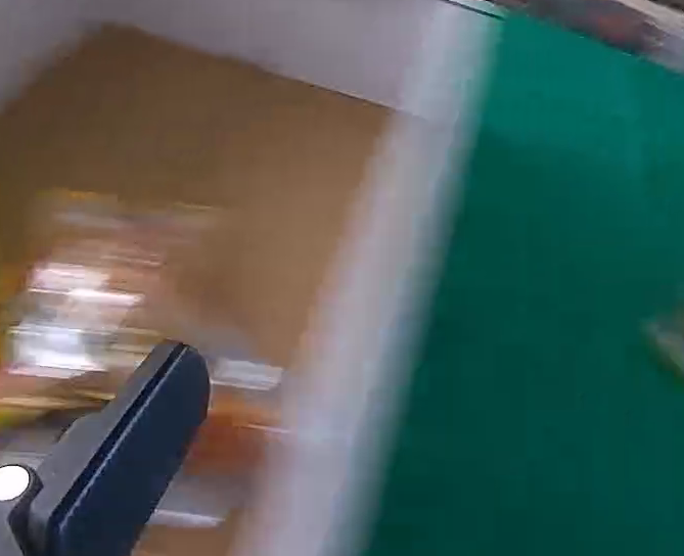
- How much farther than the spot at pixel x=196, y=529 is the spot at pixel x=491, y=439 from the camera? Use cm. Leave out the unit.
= 5.3
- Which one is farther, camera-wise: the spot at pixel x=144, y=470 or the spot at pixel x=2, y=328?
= spot at pixel x=2, y=328
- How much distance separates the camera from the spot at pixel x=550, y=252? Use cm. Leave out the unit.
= 39.7
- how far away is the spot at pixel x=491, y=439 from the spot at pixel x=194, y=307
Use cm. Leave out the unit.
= 16.3
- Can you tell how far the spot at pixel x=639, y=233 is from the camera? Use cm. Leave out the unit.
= 42.1
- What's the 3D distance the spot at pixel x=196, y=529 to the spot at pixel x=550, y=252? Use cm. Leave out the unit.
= 27.5
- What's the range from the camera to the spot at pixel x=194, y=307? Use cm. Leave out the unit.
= 32.4
